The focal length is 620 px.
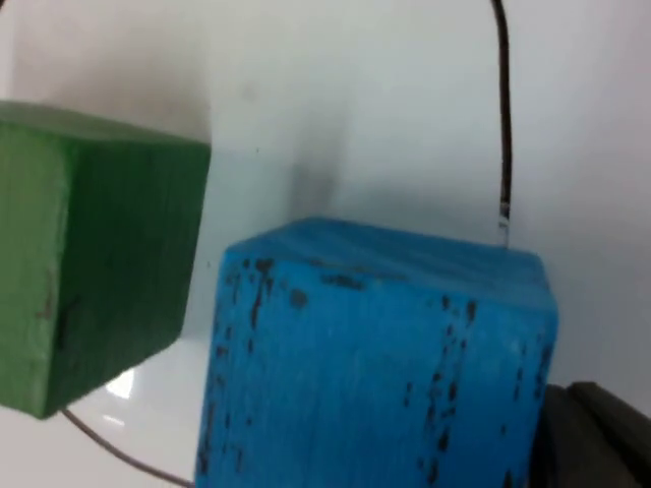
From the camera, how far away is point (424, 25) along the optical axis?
134mm

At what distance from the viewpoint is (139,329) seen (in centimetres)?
13.7

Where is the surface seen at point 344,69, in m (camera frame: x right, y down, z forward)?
(0.004, -0.043, 0.140)

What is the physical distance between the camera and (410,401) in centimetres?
9.4

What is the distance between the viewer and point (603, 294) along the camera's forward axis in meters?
0.131

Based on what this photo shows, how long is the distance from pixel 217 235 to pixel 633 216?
9.3cm

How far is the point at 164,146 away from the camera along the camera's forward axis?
0.130 m

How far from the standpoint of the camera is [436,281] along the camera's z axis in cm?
9.7

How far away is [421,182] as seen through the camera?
0.138 meters

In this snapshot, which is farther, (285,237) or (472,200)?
(472,200)

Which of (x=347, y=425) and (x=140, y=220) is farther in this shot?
(x=140, y=220)

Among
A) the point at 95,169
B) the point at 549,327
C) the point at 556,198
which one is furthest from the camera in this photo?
the point at 556,198

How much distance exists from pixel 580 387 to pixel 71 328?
0.094 metres

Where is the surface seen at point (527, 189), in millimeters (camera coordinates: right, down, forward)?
(43, -15, 133)

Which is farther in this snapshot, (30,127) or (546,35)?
(546,35)

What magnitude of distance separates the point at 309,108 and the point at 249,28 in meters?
0.023

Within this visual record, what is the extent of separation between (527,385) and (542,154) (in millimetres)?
60

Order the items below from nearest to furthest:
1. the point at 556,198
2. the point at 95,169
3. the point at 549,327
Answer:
the point at 549,327 < the point at 95,169 < the point at 556,198

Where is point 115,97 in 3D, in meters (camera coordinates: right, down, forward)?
(-0.052, -0.041, 0.156)

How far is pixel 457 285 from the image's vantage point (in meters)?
0.096

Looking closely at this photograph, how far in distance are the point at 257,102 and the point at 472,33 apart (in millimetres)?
50

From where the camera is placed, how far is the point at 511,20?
129mm

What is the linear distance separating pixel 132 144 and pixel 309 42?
0.049 metres
